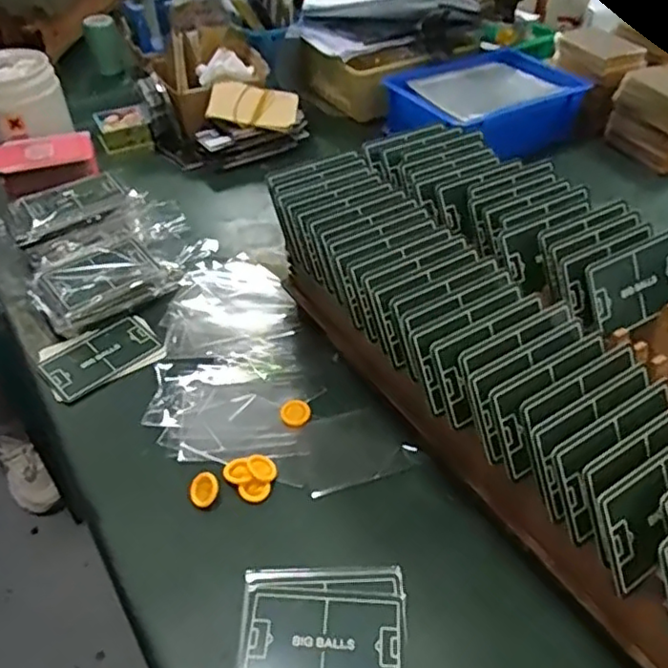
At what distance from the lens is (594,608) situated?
323mm

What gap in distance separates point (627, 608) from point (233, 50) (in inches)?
26.79

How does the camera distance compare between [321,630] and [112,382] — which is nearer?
[321,630]

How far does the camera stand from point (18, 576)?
1123 millimetres

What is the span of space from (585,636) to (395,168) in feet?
1.102

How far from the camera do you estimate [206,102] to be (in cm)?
70.1

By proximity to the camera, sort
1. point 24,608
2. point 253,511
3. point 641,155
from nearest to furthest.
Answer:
point 253,511 → point 641,155 → point 24,608

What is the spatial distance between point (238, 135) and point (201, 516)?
0.446m

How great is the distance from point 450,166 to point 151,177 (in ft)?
1.206

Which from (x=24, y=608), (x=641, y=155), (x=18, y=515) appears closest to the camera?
(x=641, y=155)

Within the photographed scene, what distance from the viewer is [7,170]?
0.615m

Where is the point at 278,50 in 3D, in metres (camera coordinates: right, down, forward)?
(-0.067, -0.342, 0.755)

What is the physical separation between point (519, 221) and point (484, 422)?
164 mm

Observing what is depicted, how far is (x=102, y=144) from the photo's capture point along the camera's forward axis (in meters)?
0.735

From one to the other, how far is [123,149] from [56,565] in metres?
0.795

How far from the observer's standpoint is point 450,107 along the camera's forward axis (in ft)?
2.418

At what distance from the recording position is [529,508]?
0.347 meters

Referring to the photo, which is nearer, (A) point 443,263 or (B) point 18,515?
(A) point 443,263

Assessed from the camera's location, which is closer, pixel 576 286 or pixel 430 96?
pixel 576 286

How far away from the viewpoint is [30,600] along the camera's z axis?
1.100 meters

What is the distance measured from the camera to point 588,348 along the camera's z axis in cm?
33.8

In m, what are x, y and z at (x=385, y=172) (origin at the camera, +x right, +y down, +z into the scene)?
(0.039, -0.123, 0.474)

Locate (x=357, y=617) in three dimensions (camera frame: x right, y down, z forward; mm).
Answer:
(13, 153, 338)
